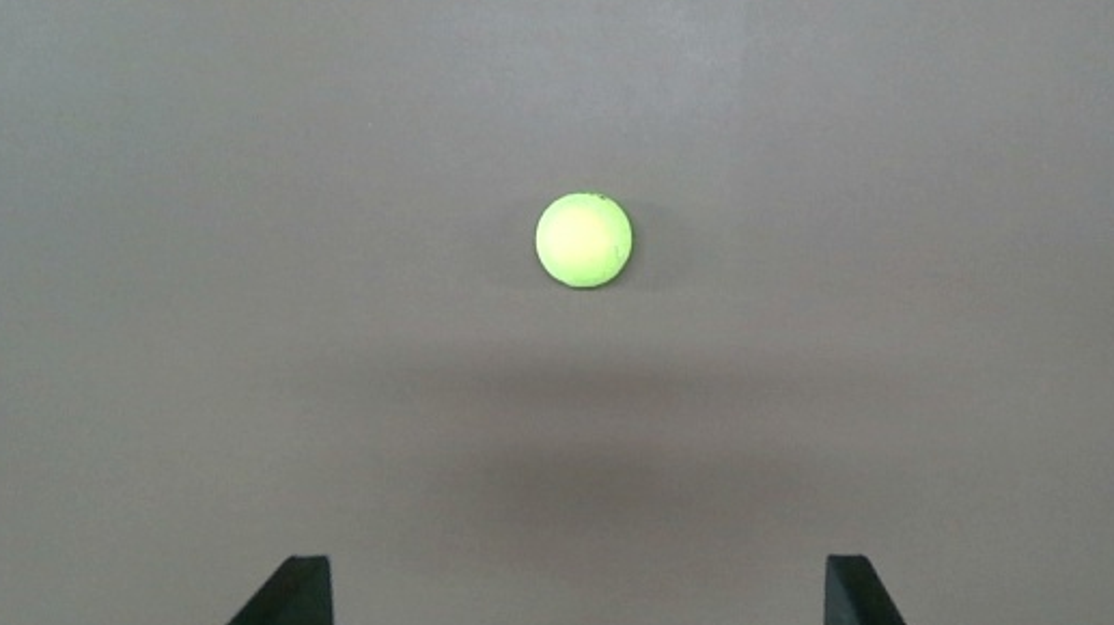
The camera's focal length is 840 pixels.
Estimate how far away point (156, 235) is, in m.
0.578
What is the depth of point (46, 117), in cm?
56.7
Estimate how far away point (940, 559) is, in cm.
61.4
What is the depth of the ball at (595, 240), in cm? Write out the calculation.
Actual size ≈ 6.7 cm
Opposite edges: (535, 240), (634, 240)
Size in pixels = 634 − 535 = 99 px
Depth = focal length × actual size ÷ size in pixels = 840 × 6.7 ÷ 99 = 56.8 cm
